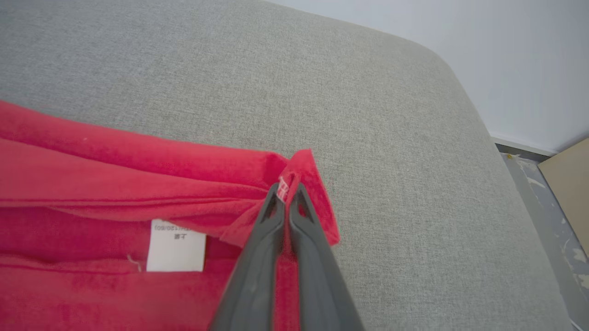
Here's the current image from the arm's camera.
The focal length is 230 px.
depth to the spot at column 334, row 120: 20 cm
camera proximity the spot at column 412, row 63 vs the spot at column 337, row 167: The spot at column 337, row 167
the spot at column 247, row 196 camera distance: 14 cm
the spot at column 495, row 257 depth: 18 cm
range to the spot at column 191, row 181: 13 cm
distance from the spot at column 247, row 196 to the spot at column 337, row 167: 8 cm
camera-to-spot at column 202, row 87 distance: 19 cm
